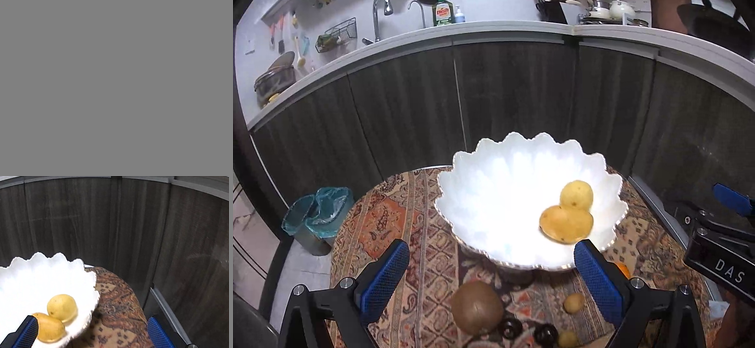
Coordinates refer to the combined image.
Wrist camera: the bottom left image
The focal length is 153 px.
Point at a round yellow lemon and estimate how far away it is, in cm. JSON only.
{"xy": [62, 308], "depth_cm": 26.4}
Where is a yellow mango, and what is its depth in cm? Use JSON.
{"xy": [51, 329], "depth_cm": 24.1}
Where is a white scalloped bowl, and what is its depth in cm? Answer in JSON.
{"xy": [9, 292], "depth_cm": 34.4}
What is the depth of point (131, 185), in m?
0.501
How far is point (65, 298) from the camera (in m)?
0.273
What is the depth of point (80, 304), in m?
0.301
